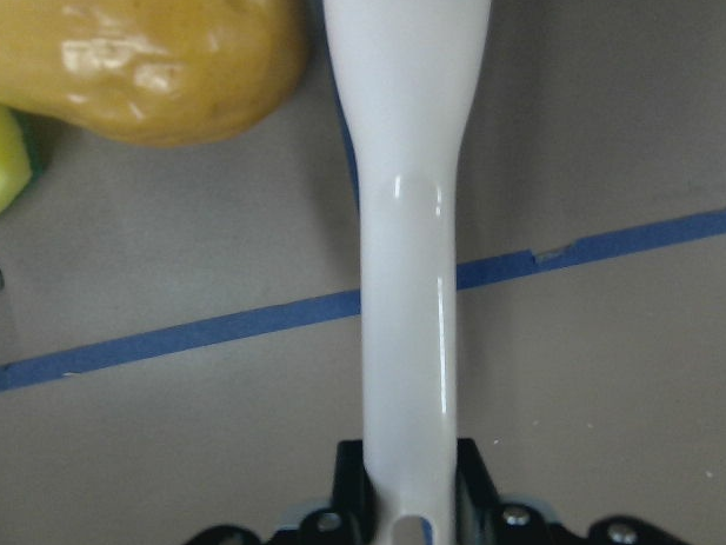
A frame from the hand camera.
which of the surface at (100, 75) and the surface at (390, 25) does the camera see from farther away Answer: the surface at (100, 75)
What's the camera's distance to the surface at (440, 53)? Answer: 4.8 inches
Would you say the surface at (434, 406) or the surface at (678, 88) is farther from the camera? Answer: the surface at (678, 88)
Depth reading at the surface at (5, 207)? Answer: 6.9 inches
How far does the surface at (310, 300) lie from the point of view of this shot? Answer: 7.8 inches
